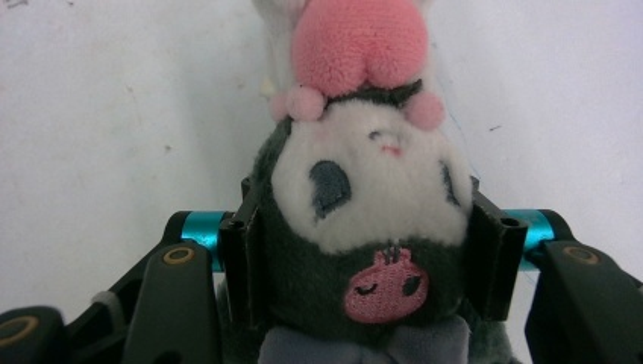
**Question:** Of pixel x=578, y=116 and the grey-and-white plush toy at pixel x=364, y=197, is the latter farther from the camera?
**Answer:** no

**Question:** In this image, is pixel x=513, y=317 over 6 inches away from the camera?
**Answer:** no

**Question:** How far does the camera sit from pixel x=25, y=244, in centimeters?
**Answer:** around 11.8 centimeters

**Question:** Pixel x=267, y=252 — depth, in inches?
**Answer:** around 2.5 inches

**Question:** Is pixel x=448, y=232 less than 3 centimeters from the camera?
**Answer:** no

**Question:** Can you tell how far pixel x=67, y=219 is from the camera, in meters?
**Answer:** around 0.118 meters

